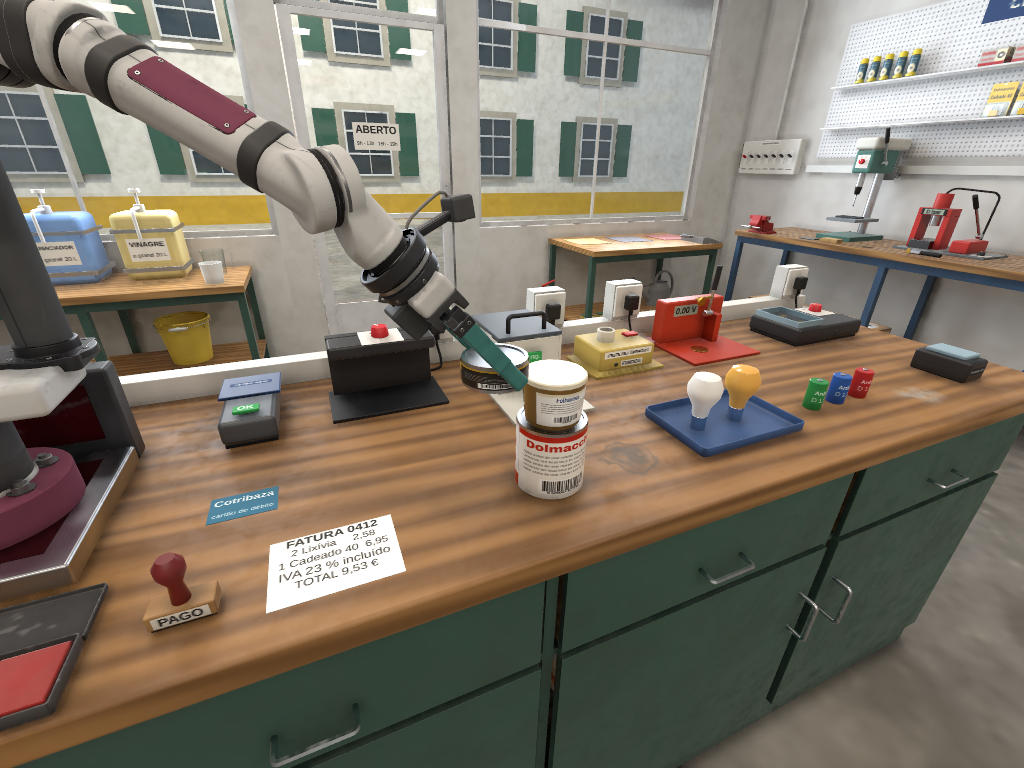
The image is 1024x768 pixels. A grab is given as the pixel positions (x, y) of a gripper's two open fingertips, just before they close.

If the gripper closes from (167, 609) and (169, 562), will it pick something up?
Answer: Yes

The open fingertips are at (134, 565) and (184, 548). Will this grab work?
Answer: No

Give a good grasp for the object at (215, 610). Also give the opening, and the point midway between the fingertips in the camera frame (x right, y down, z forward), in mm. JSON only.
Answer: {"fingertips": [[147, 588], [199, 572]], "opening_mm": 44, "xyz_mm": [-342, 199, 465]}

